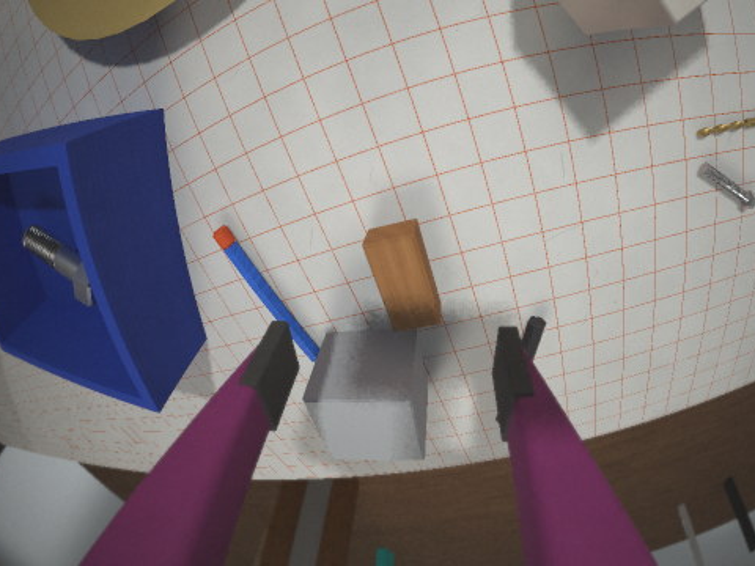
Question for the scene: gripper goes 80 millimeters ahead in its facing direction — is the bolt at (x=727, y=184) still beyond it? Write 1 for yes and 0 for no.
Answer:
0
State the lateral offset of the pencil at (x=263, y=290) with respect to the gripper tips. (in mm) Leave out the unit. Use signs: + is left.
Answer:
65
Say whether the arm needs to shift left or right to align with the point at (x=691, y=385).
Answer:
right
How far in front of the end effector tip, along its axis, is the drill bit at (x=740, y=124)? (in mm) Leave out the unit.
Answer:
51
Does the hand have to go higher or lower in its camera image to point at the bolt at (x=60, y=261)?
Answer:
up
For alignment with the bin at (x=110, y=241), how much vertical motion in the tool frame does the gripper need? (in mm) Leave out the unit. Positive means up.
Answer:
31
